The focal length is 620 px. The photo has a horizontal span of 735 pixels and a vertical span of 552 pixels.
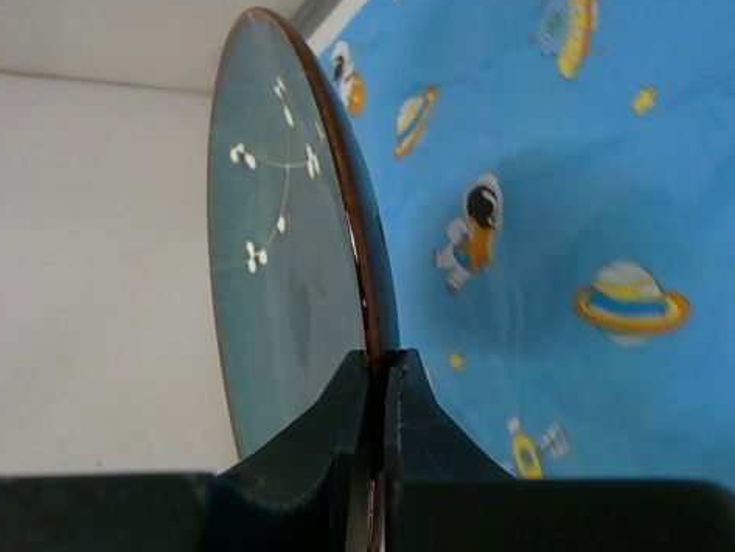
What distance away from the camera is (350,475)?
77 millimetres

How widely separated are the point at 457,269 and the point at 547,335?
85mm

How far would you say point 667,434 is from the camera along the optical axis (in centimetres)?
24.5

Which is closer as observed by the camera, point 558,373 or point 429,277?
point 558,373

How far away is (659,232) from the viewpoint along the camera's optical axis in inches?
9.64

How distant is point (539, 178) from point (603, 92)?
54 millimetres

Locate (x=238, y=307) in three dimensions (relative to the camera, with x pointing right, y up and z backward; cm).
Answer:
(-5.7, -1.4, -27.6)

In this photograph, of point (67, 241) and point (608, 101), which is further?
point (67, 241)

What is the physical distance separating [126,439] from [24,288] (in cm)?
21.1

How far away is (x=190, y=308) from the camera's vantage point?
2.609 ft

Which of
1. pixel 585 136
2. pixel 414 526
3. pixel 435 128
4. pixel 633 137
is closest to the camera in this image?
pixel 414 526

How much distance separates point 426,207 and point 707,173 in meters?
0.20

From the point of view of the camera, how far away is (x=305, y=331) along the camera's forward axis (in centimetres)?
22.0

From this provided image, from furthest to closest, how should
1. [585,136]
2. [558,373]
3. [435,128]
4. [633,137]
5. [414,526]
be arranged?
[435,128] → [558,373] → [585,136] → [633,137] → [414,526]

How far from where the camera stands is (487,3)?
13.60 inches

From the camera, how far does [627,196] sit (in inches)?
10.19

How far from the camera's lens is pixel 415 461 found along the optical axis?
8.1cm

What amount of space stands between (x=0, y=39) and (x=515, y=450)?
685 mm

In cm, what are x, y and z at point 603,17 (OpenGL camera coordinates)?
(10.6, 11.6, -26.9)

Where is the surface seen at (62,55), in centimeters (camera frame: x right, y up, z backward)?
(-34.5, 25.1, -71.9)

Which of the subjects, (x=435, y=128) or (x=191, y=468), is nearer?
(x=435, y=128)

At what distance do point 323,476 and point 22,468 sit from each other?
30.05 inches

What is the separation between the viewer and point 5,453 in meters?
0.70
